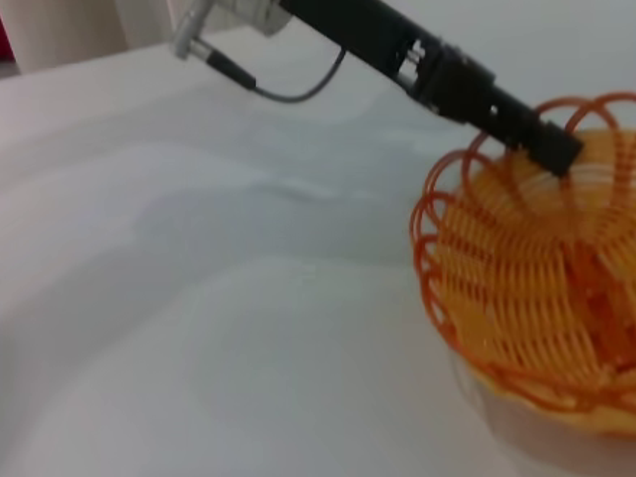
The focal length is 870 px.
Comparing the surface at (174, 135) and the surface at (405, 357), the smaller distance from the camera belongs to the surface at (405, 357).
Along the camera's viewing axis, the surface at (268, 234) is 450 mm out.
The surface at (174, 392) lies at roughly 353 mm from the camera.
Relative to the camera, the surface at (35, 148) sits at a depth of 594 mm.
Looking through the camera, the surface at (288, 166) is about 514 mm away.
